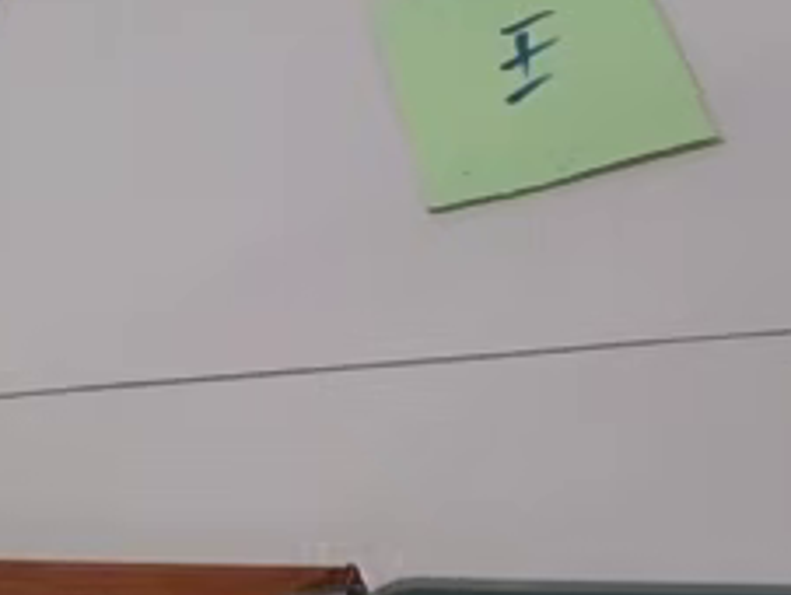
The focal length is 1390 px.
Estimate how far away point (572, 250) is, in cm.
23.0
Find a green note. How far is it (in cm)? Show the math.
Pixel: (537, 64)
Opposite edges: (401, 105), (668, 34)
Apparent size = sqrt((668 - 401)^2 + (105 - 34)^2) = 276 px
Physical size ≈ 5.4 cm
Distance from the camera = focal length * physical size / apparent size = 1390 * 5.4 / 276 = 27.2 cm
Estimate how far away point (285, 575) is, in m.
0.168
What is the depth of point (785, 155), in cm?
23.9
